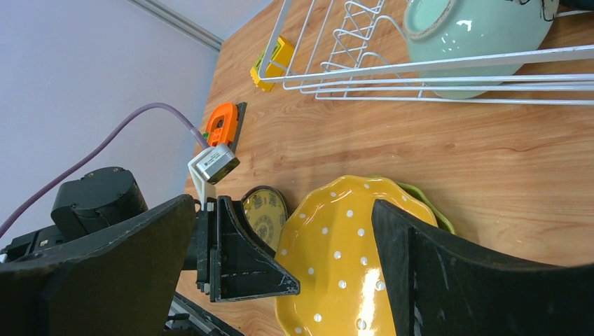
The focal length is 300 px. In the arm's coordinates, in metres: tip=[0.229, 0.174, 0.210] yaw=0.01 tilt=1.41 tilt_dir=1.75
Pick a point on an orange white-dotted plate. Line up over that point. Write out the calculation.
Orange white-dotted plate: at (326, 252)
Where the gripper would land: (451, 252)
Error right in the picture ~ -0.120 m
Error up in the picture ~ 0.014 m
Picture right, in the arm's axes = (cos(yaw), sin(yaw)) = (cos(0.01), sin(0.01)) = (1.000, 0.010)
Picture up, in the arm's axes = (-sin(yaw), cos(yaw)) = (-0.010, 1.000)
Move = error right * picture right + error up * picture up = -0.120 * (1.000, 0.010) + 0.014 * (-0.010, 1.000) = (-0.120, 0.013) m
Target = tip + move = (0.229, 0.174) + (-0.120, 0.013) = (0.109, 0.187) m
Length of the move = sqrt((-0.120)**2 + 0.013**2) = 0.121 m
Lined up before moving (within 0.02 m)? 0.121 >= 0.02, so no
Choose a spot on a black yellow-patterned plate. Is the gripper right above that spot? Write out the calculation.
Black yellow-patterned plate: at (265, 203)
Where the gripper would land: (451, 252)
Error right in the picture ~ -0.263 m
Error up in the picture ~ 0.114 m
Picture right, in the arm's axes = (cos(yaw), sin(yaw)) = (cos(0.01), sin(0.01)) = (1.000, 0.010)
Picture up, in the arm's axes = (-sin(yaw), cos(yaw)) = (-0.010, 1.000)
Move = error right * picture right + error up * picture up = -0.263 * (1.000, 0.010) + 0.114 * (-0.010, 1.000) = (-0.264, 0.111) m
Target = tip + move = (0.229, 0.174) + (-0.264, 0.111) = (-0.035, 0.285) m
Length of the move = sqrt((-0.264)**2 + 0.111**2) = 0.286 m
Lined up (within 0.02 m)? 0.286 >= 0.02, so no
